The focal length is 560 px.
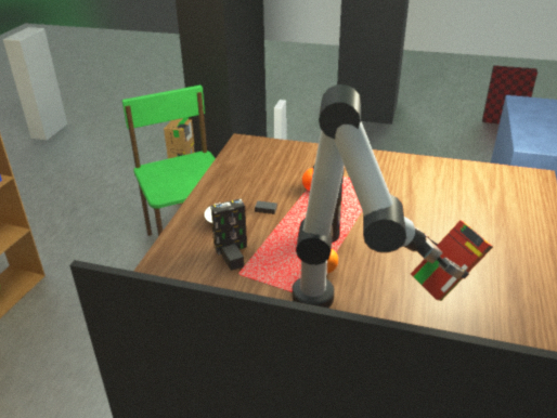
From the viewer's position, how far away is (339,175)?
4.074 feet

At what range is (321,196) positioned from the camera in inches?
49.72

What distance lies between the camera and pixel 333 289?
146.2 cm

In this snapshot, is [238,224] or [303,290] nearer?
[303,290]

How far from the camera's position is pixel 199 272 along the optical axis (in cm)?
157.6

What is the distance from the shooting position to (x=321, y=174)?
48.60 inches

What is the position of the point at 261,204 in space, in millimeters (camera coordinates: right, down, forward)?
(-54, -16, 1815)

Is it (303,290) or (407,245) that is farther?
(303,290)

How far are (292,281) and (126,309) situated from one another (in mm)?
454

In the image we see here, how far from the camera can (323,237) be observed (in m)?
1.324

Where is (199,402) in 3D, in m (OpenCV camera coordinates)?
(-0.202, 0.498, 1.454)

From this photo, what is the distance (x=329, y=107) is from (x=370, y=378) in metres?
0.586

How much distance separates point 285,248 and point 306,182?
304mm

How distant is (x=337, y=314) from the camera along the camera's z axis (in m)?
1.156

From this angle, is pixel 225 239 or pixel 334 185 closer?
pixel 334 185

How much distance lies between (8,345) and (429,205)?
201.1 centimetres

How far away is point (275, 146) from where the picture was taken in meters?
2.172
